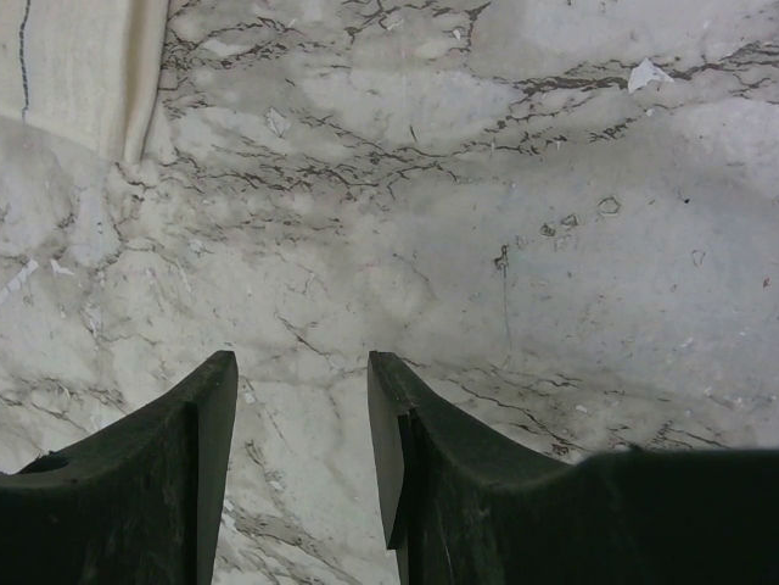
**How far forward along the tool axis does the white towel at <49, 61> sit relative to the gripper's fingertips (inches)?**
About 6.4 in

**Sideways, where's the white towel at <49, 61> compared to the fingertips (inches)?**
Left 4.8 in

